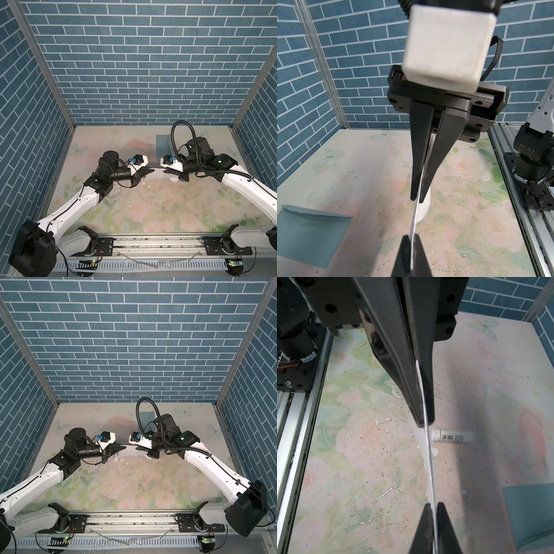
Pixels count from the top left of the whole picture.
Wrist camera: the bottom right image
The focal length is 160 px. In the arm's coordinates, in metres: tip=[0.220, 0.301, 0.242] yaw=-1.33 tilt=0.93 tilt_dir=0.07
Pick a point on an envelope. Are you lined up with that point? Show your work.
Envelope: at (547, 512)
Where the gripper would land if lowered vertically: (405, 505)
Error right in the picture ≈ 0.314 m
Error up in the picture ≈ -0.015 m
Picture right, in the arm's axes = (cos(yaw), sin(yaw)) = (cos(-1.33), sin(-1.33)) = (0.238, -0.971)
Picture up, in the arm's axes = (-sin(yaw), cos(yaw)) = (0.971, 0.238)
Move = error right × picture right + error up × picture up = 0.314 × (0.238, -0.971) + (-0.015) × (0.971, 0.238) = (0.060, -0.308) m
Target = tip + move = (0.220, 0.301) + (0.060, -0.308) = (0.280, -0.007) m
Distance to move = √(0.060² + (-0.308)²) = 0.314 m
Lined up (within 0.02 m)? 0.314 ≥ 0.02, so no
